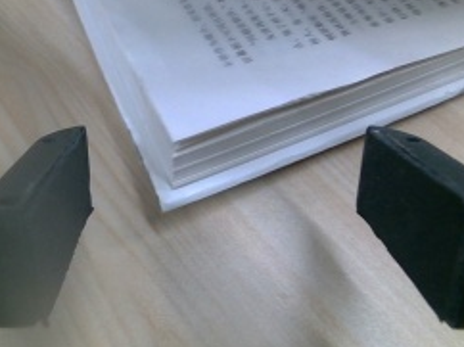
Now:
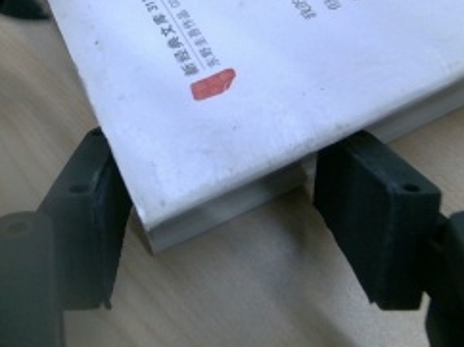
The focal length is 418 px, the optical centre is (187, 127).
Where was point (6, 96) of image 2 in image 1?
[46, 59]
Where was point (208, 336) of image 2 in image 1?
[183, 244]
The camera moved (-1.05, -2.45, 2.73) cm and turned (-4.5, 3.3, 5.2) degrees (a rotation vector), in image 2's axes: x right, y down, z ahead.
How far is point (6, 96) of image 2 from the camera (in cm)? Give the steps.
Match in image 1: (46, 59)
Lens distortion: small
Corrected for the turn = (46, 59) rotated by (4.5, -3.3, -5.2) degrees = (9, 38)
Parallax in y = 38 - 96 = -58 px
Pixels from centre = 38 - 127 = -89 px
Depth = (focal length × move down - pixels from centre × move ahead) / parallax = (418 × (-2.45) - (-89) × 2.73) / (-58) = (-1024.1 - (-242.97)) / (-58) = -781.13 / (-58) = 13.5 cm
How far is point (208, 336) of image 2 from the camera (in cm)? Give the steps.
Match in image 1: (183, 244)
Lens distortion: small
Corrected for the turn = (183, 244) rotated by (4.5, -3.3, -5.2) degrees = (168, 210)
Parallax in y = 210 - 336 = -126 px
Pixels from centre = 210 - 127 = 83 px
Depth = (focal length × move down - pixels from centre × move ahead) / parallax = (418 × (-2.45) - 83 × 2.73) / (-126) = (-1024.1 - 226.59) / (-126) = -1250.69 / (-126) = 9.9 cm
